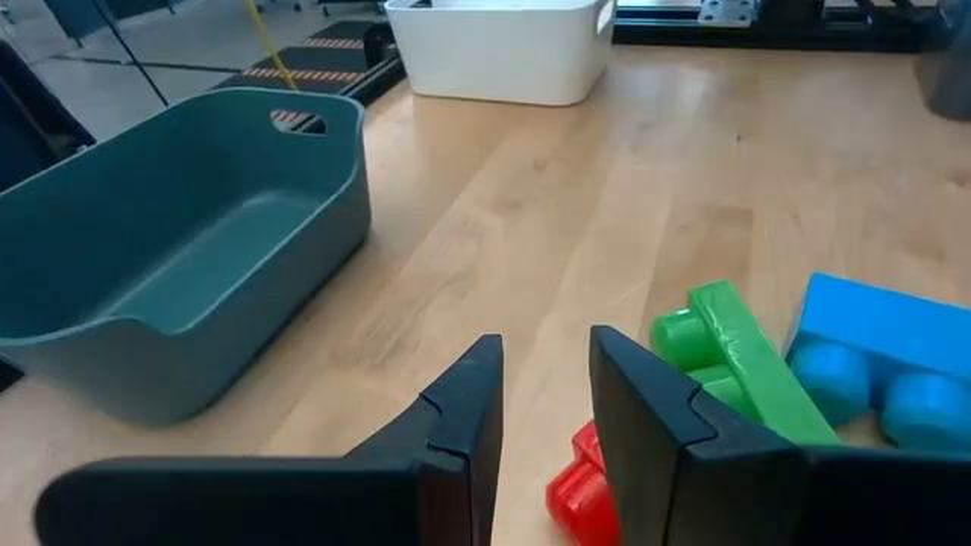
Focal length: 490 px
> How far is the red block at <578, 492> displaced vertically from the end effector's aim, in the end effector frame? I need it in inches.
2.6 down
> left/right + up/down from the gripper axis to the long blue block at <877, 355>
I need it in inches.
5.3 right, 1.3 down
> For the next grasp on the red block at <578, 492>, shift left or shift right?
right
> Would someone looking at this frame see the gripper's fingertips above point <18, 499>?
yes
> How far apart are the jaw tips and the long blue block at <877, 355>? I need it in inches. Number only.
6.1
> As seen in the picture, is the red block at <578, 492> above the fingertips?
no
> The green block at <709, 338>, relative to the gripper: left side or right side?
right
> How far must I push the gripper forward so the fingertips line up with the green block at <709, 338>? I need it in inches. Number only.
3.3
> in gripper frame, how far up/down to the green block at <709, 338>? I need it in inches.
1.4 down
